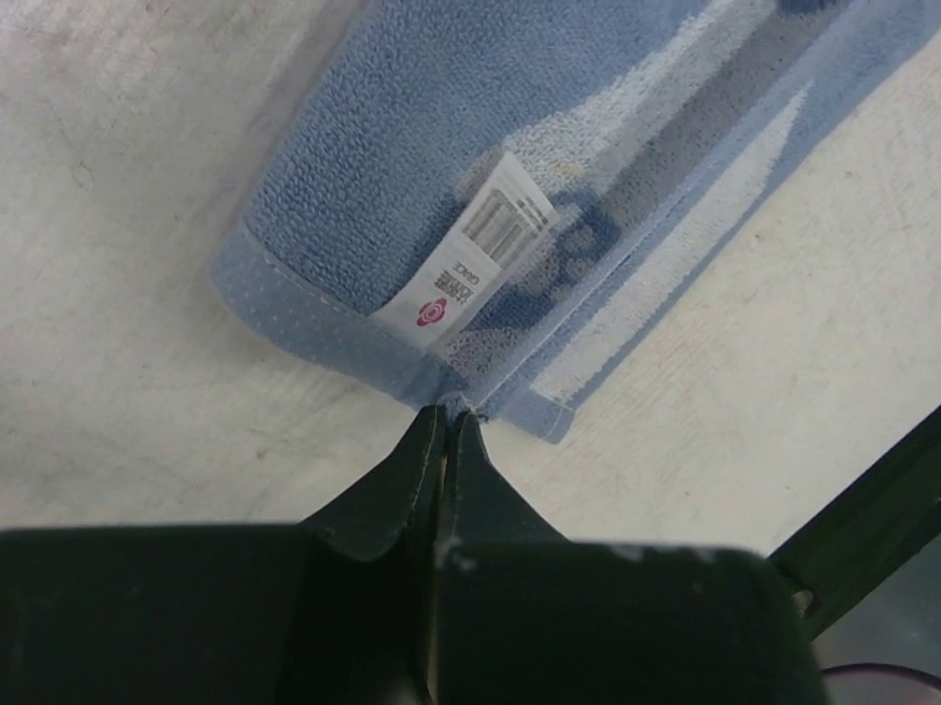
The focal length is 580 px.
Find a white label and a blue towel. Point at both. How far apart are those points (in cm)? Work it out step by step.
White label: pixel (507, 216), depth: about 14.4 cm
Blue towel: pixel (655, 116), depth: about 14.5 cm
Difference in the image plane: about 4.5 cm
Depth difference = 14.5 - 14.4 = 0.1 cm
Total distance = sqrt(difference in the image plane^2 + depth difference^2) = sqrt(4.5^2 + 0.1^2) = 4.5 cm
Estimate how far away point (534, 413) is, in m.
0.19
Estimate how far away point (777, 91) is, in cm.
15.4
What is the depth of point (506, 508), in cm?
8.5
